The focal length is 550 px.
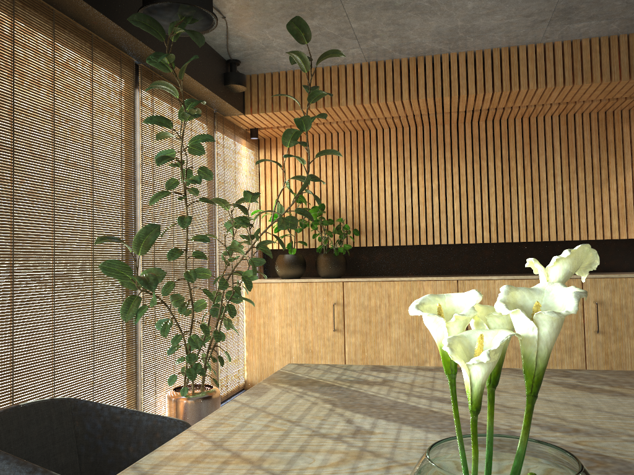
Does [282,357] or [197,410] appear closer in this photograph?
[197,410]

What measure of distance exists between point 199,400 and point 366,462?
3178 mm

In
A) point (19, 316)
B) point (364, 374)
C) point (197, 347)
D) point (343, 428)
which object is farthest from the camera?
point (197, 347)

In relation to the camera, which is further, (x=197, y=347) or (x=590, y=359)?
(x=590, y=359)

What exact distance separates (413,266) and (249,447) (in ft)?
17.5

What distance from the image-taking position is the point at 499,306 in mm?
775

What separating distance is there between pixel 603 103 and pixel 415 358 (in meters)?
3.35

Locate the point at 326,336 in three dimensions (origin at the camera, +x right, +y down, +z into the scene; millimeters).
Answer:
(107, 1111, 6137)

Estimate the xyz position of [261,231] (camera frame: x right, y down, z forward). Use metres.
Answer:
(-0.71, -0.08, 7.00)

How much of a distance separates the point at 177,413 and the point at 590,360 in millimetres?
4019

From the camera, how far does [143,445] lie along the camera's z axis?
7.21ft

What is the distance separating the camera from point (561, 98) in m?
5.56

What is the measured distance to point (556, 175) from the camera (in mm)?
6209

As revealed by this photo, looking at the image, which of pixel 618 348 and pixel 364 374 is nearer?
pixel 364 374

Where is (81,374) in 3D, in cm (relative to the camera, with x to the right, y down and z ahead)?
(-152, 89, 355)

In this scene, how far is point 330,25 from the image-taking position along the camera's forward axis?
473 cm

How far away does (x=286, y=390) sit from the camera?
2273 mm

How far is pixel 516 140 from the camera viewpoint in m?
6.36

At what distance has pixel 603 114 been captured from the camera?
612 cm

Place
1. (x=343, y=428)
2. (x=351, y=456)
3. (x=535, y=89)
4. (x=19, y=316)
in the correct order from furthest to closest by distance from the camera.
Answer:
(x=535, y=89)
(x=19, y=316)
(x=343, y=428)
(x=351, y=456)

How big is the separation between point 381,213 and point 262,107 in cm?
192

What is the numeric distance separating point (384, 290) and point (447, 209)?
1304 mm

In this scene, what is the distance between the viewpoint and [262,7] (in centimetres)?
436
